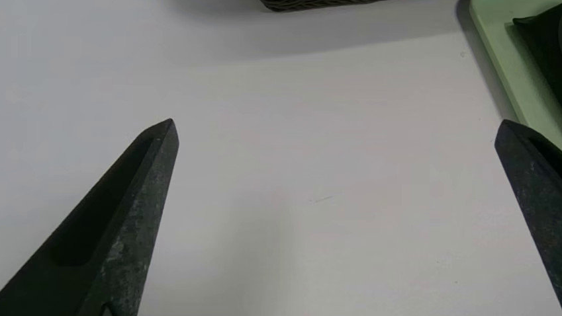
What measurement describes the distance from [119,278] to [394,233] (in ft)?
0.727

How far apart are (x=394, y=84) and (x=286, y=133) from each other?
0.307 feet

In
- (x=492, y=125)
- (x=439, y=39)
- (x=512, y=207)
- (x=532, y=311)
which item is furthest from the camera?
(x=439, y=39)

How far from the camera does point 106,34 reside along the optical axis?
378mm

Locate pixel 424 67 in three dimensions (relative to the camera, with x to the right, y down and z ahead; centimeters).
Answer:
(11.4, -7.2, 33.1)

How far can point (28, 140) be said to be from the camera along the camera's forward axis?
1.093 ft

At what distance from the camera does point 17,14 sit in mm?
399

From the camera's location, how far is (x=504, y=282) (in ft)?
0.836

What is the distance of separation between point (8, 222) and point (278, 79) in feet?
0.716

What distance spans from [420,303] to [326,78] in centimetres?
17.7

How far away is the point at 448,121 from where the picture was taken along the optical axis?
0.309 meters

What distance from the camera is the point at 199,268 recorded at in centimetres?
27.6

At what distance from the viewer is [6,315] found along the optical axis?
0.066 meters

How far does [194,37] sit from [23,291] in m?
0.325

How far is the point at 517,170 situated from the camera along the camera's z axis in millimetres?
106

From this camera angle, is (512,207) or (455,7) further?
(455,7)

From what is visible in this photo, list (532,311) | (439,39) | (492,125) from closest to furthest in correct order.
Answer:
(532,311) < (492,125) < (439,39)

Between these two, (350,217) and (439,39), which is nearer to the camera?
(350,217)

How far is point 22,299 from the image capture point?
0.068 m

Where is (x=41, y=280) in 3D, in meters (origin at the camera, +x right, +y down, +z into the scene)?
(-0.039, 0.020, 0.071)

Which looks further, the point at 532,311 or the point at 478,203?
the point at 478,203

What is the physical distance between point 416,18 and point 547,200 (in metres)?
0.298

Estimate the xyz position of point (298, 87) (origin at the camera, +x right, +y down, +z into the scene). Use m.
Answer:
(0.014, -0.055, 0.333)
